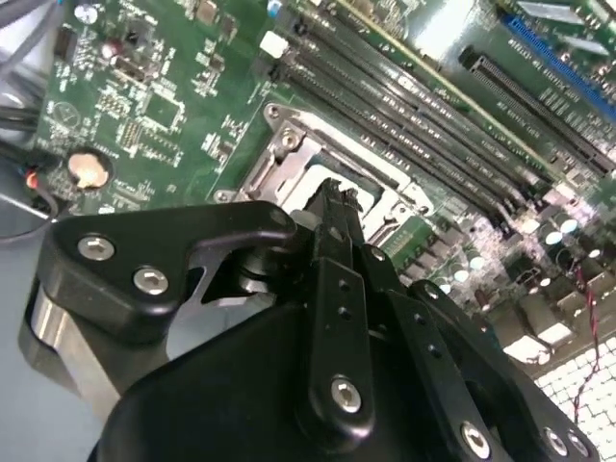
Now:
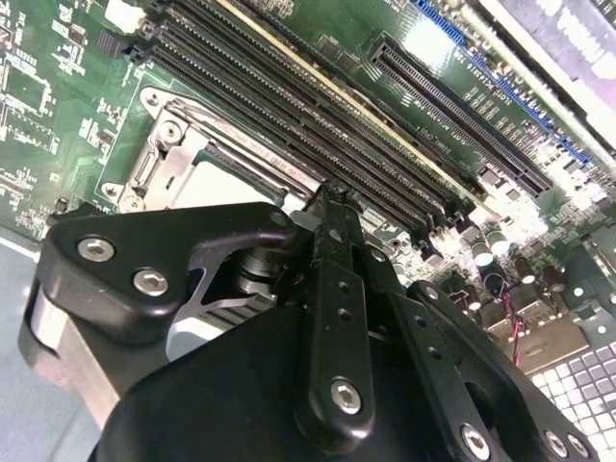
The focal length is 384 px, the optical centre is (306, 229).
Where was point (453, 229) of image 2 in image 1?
[532, 210]
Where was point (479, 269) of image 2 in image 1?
[548, 247]
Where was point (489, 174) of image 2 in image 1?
[558, 162]
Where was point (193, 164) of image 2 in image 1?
[306, 167]
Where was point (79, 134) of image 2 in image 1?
[201, 147]
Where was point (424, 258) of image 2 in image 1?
[507, 238]
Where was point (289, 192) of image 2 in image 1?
[385, 189]
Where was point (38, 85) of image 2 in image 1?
[173, 107]
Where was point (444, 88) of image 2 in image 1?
[524, 90]
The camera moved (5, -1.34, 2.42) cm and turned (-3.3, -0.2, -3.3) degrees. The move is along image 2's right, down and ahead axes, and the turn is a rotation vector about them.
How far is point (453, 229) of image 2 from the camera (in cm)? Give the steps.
In image 1: (532, 210)
Lens distortion: small
Corrected for the turn = (532, 210) rotated by (3.3, 0.2, 3.3) degrees = (536, 201)
Disparity in x = 536 - 453 = 83 px
Pixels from centre = 536 - 306 = 230 px
Depth = (focal length · move right - pixels from centre · move ahead) / disparity = (384 · 5 - 230 · 2.42) / 83 = (1920 - 556.6) / 83 = 1363.4 / 83 = 16.4 cm
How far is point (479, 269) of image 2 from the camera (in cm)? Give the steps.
In image 1: (548, 247)
Lens distortion: small
Corrected for the turn = (548, 247) rotated by (3.3, 0.2, 3.3) degrees = (549, 239)
Disparity in x = 549 - 479 = 70 px
Pixels from centre = 549 - 306 = 243 px
Depth = (focal length · move right - pixels from centre · move ahead) / disparity = (384 · 5 - 243 · 2.42) / 70 = (1920 - 588.06) / 70 = 1331.94 / 70 = 19.0 cm
